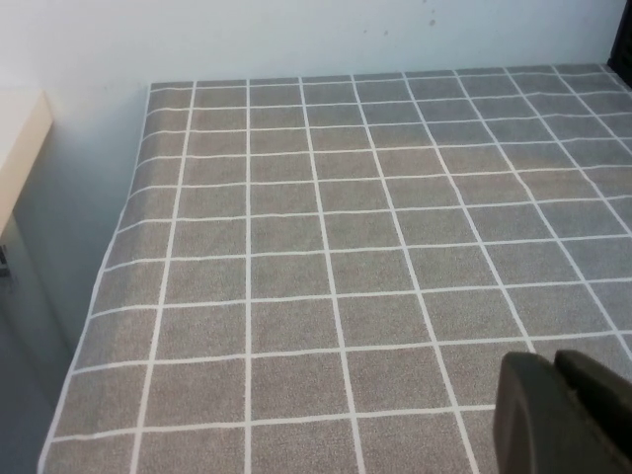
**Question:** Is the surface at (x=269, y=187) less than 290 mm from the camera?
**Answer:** no

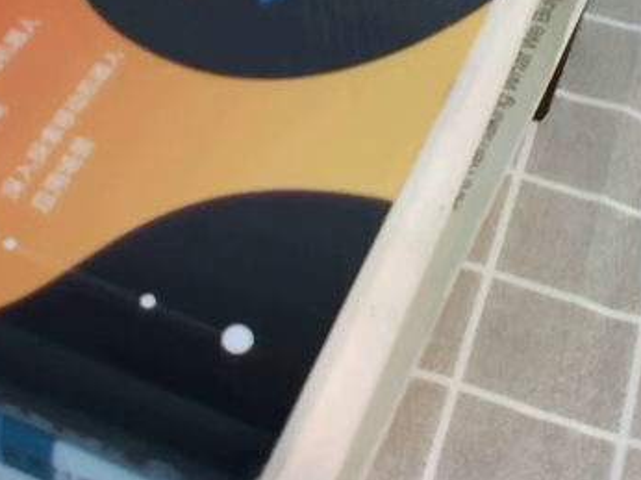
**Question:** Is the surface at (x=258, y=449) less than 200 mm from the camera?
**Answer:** yes

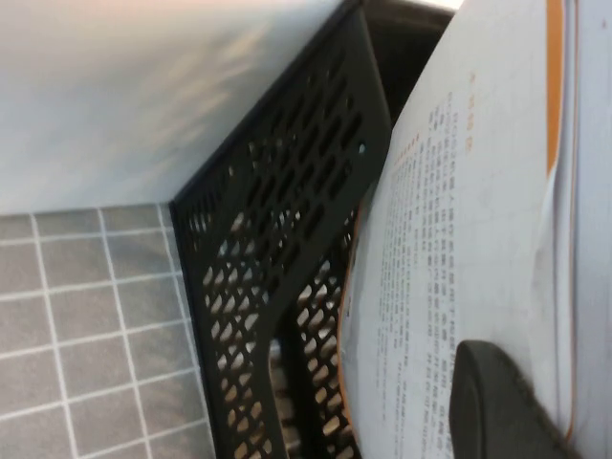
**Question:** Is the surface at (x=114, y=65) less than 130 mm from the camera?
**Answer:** no

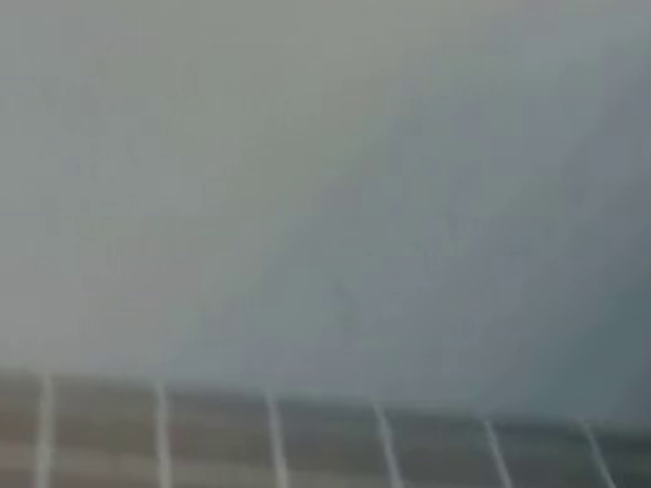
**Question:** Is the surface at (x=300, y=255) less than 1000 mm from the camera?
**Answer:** yes

